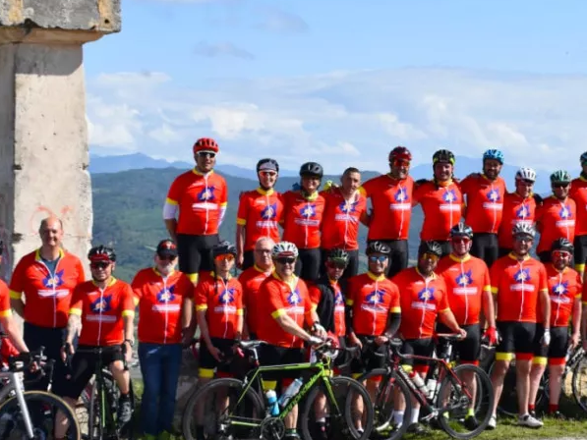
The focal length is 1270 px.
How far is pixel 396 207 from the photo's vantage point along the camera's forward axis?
1257cm

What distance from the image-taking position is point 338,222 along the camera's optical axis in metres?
12.2

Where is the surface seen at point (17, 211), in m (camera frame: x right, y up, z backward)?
(-2.48, 0.08, -11.62)

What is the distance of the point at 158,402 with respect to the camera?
1101cm

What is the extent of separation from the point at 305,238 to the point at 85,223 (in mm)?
2064

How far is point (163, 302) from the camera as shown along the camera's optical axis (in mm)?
10753

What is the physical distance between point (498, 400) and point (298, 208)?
2779 mm

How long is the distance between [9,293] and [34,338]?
516mm

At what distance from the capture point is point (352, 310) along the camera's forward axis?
1160 centimetres

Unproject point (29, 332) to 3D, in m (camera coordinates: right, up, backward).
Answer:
(-2.17, -0.93, -10.67)

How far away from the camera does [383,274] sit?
1144cm

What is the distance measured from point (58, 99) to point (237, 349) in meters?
3.05

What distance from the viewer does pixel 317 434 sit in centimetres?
1069

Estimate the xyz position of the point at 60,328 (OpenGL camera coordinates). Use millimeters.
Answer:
(-1927, -901, -10695)

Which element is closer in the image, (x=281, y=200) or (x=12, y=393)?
(x=12, y=393)

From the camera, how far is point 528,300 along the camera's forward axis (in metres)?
12.1

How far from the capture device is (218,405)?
1043cm

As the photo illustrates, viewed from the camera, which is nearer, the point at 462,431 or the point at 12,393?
the point at 12,393

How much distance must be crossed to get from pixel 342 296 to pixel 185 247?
153 centimetres

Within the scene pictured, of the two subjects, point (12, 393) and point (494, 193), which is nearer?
point (12, 393)

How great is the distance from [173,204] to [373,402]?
8.61ft
